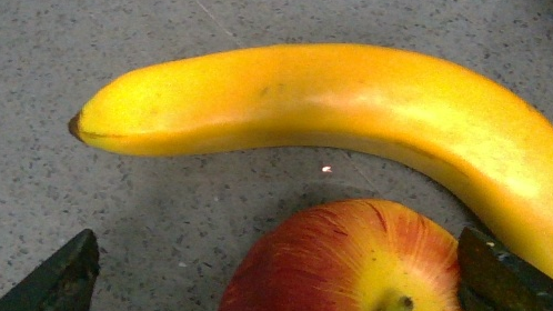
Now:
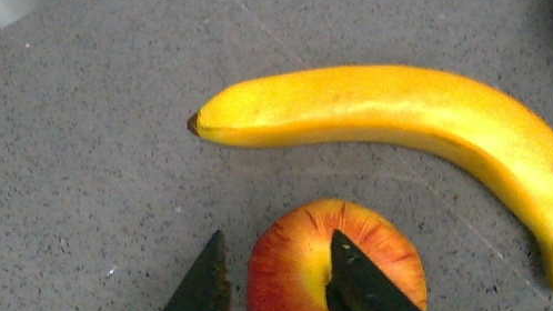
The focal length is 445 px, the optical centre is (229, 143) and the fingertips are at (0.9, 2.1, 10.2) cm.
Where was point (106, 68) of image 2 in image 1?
out of view
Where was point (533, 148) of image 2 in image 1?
[534, 163]
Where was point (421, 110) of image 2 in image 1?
[382, 108]
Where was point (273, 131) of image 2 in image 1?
[181, 137]
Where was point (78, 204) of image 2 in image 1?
out of view
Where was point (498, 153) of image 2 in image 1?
[486, 169]
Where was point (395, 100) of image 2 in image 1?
[347, 94]
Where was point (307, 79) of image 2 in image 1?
[224, 66]
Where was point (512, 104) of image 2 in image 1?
[504, 99]
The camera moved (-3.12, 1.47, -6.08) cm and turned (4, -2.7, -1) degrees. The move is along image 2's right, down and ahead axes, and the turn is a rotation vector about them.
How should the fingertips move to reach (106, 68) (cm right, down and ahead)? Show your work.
Same point in image 1: out of view, so can't triangulate
Depth by eye ≈ 28.1 cm
Right of the camera = (x - centre x) · depth / focal length = (106 - 229) · 28.1 / 445 = -7.8 cm
Down from the camera = (y - centre y) · depth / focal length = (68 - 143) · 28.1 / 445 = -4.7 cm
From the fingertips = (right, down, depth) - fingertips = (-7.8, -4.7, 28.1) - (0.9, 2.1, 10.2) = (-8.7, -6.8, 17.9) cm
Between the fingers? no
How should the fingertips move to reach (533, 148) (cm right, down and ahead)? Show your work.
Same point in image 1: (534, 163)
Lens distortion: small
With the camera's turn undone = (534, 163) rotated by (-4, 2.7, 1) degrees = (567, 201)
Disparity in y = 201 - 148 = 53 px
Pixels from centre = 201 - 143 = 58 px
Depth = (focal length · move down - pixels from centre · move ahead) / disparity = (445 · 1.47 - 58 · (-6.08)) / 53 = (654.15 - (-352.64)) / 53 = 1006.79 / 53 = 19.0 cm
Right of the camera ≈ 13.1 cm
Down from the camera ≈ 0.2 cm
From the fingertips = (right, down, depth) - fingertips = (13.1, 0.2, 19.0) - (0.9, 2.1, 10.2) = (12.2, -1.9, 8.8) cm
Between the fingers? no
